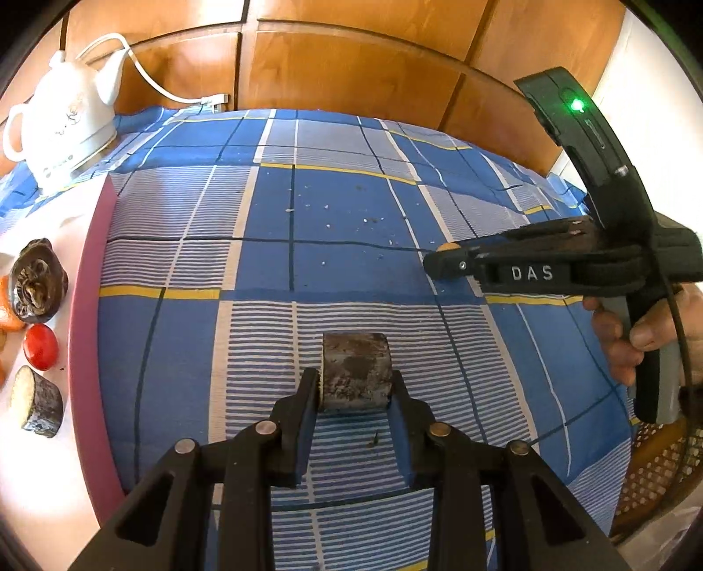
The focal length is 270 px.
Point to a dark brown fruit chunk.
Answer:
(356, 371)

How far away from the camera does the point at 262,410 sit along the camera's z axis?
0.109 metres

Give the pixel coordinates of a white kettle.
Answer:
(66, 128)

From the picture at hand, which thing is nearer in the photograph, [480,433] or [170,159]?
[480,433]

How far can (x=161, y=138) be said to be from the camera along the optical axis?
0.230 m

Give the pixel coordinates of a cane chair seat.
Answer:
(659,475)

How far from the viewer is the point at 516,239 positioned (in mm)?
160

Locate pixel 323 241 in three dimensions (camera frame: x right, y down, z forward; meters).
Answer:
(-0.018, -0.045, 0.181)

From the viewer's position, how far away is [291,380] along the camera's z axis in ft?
0.396

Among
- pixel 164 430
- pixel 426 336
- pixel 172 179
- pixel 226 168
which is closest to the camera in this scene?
pixel 164 430

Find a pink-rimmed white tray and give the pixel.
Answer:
(84, 308)

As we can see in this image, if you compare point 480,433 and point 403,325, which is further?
point 403,325

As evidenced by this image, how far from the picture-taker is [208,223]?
6.58 inches

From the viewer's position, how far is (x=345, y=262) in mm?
174

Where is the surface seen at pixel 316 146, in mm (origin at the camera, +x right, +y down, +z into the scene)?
(-38, -182, 268)

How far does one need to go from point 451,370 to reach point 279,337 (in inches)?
3.76

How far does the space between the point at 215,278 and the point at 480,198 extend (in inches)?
12.05

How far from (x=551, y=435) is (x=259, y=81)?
22.19 inches

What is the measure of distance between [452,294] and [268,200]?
156mm

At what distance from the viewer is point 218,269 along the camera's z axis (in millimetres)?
147

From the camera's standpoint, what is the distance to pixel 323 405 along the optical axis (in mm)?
98
